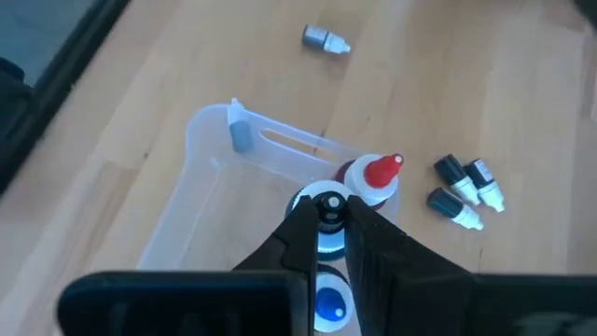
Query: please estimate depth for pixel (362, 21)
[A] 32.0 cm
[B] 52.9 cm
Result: [A]
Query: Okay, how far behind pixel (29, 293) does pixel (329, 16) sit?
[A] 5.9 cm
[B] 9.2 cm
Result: [B]
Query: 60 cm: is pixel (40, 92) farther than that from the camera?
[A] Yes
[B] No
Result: [B]
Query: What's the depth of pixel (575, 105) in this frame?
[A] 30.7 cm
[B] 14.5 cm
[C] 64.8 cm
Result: [A]
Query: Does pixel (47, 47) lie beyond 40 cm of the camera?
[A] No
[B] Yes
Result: [A]
